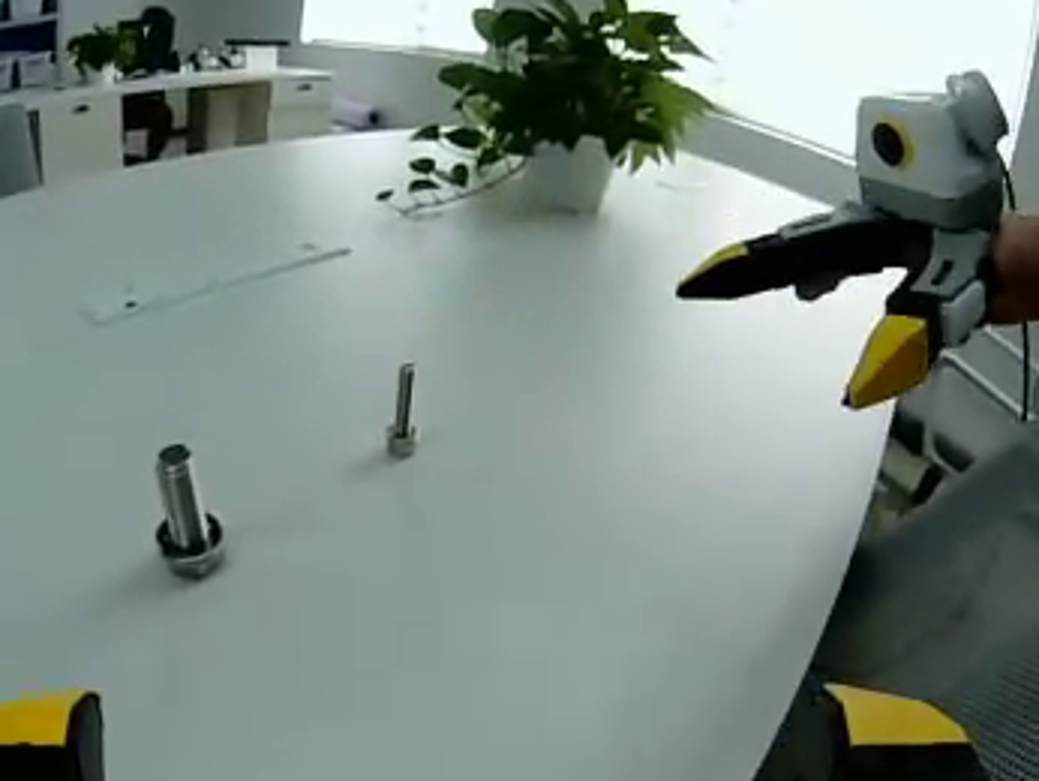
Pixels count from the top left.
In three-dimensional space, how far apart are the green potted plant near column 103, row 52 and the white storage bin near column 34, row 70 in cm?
approximately 157.7 cm
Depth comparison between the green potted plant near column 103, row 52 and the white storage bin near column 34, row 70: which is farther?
the white storage bin
